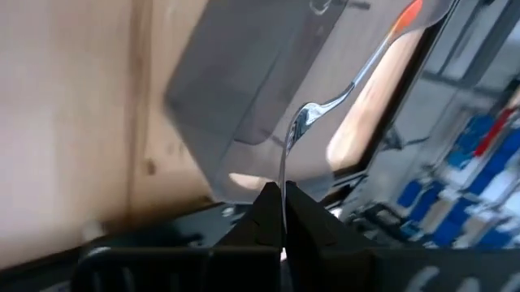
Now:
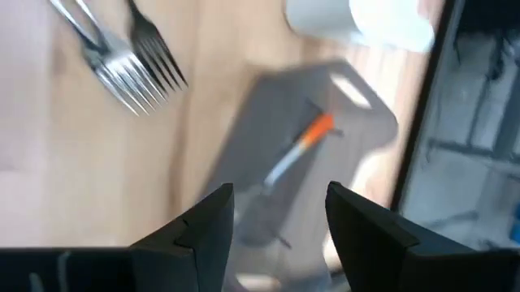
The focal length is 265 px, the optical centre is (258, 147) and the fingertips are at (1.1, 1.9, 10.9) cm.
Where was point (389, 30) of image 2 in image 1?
out of view
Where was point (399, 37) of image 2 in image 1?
out of view
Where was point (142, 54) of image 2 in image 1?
out of view
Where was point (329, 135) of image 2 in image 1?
[347, 8]
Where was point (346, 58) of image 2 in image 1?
out of view
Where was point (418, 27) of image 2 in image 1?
out of view
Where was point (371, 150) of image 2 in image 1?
[413, 30]
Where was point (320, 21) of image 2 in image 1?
out of view
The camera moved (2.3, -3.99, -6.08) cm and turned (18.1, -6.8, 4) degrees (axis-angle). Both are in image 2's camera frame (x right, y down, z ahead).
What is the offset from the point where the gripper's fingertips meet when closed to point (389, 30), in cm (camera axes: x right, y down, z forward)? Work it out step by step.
Same point in image 1: out of view, so can't triangulate
Depth ≈ 22.4 cm
Right of the camera ≈ 11.2 cm
Down from the camera ≈ -10.1 cm
Offset = (right, down, depth) - fingertips = (11.2, -10.1, 22.4) - (1.1, 1.9, 10.9) = (10.1, -12.0, 11.5) cm
Between the fingers? no
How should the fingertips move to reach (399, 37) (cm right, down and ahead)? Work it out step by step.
Same point in image 1: out of view, so can't triangulate
Depth ≈ 23.0 cm
Right of the camera ≈ 12.4 cm
Down from the camera ≈ -9.7 cm
Offset = (right, down, depth) - fingertips = (12.4, -9.7, 23.0) - (1.1, 1.9, 10.9) = (11.3, -11.6, 12.1) cm
Between the fingers? no
